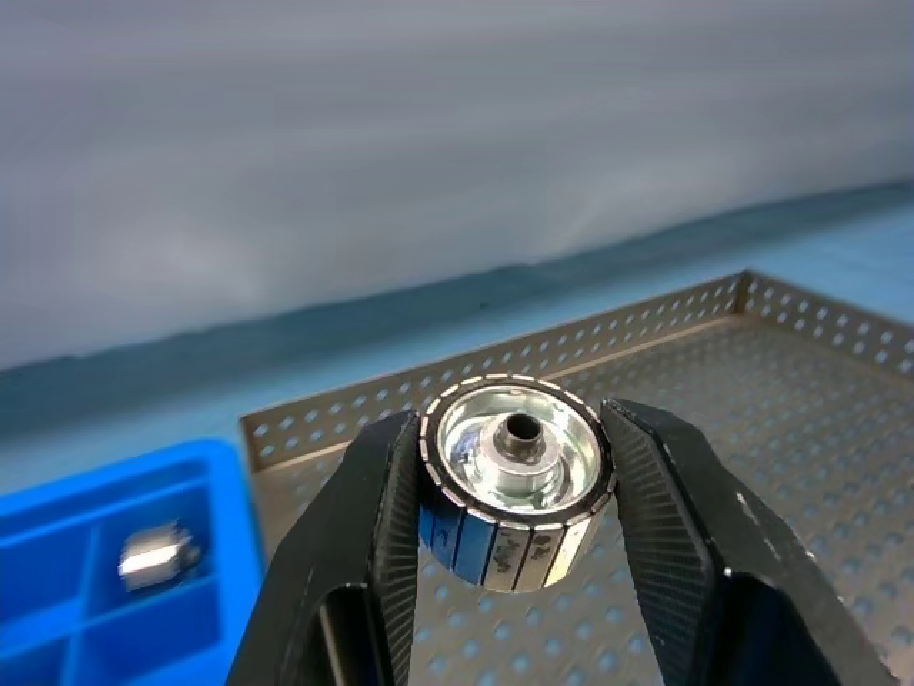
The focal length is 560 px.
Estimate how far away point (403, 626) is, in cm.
7.2
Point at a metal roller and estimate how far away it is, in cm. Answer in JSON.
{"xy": [519, 478], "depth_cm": 8.9}
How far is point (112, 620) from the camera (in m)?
0.20
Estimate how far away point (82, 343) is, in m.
0.47
